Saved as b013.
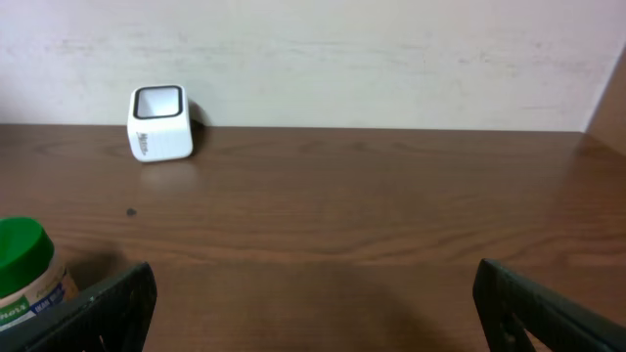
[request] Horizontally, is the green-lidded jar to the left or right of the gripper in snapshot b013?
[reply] Left.
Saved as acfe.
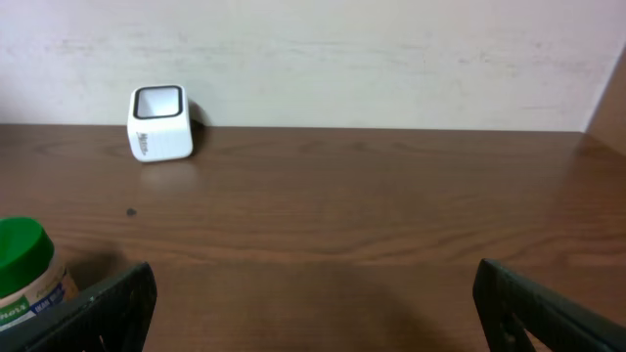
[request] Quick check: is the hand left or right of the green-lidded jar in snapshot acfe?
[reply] Right.
